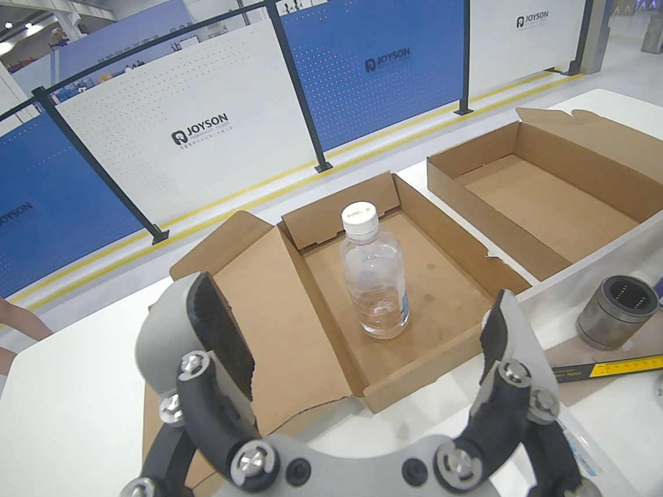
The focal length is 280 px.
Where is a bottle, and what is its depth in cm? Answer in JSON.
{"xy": [375, 284], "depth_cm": 26.8}
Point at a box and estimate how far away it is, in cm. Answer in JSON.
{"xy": [443, 284], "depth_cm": 39.0}
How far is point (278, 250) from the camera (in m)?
0.413
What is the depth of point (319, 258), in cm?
47.3
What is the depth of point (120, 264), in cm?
213.2
